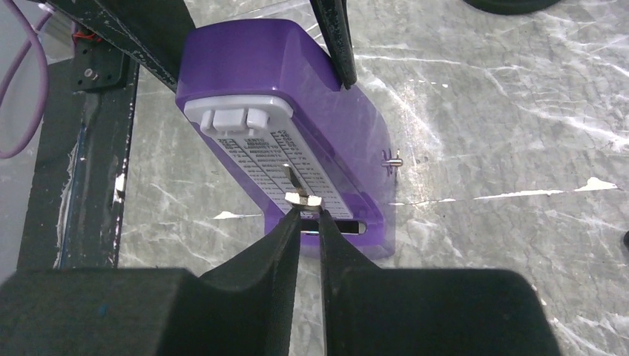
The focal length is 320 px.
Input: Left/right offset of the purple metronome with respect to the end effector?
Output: 0.9 cm to the left
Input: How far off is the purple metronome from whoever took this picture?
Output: approx. 9.1 cm
